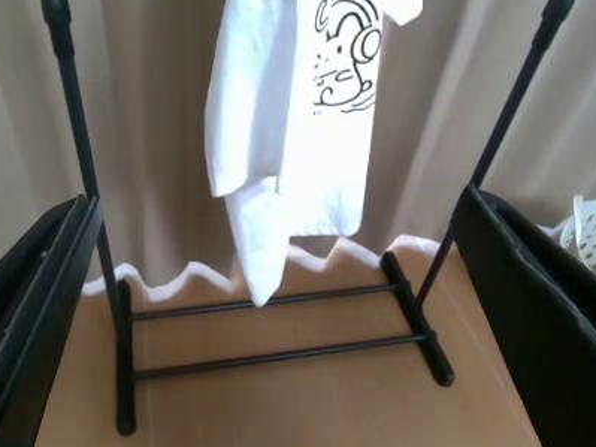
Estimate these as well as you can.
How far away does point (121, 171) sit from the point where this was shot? 104.6 cm.
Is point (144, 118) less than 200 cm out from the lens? Yes.
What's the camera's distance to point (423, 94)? 112.2 cm.
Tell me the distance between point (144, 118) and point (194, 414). 65.9 cm.
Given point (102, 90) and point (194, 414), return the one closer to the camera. Point (102, 90).
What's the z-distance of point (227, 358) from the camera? 119.7 cm.
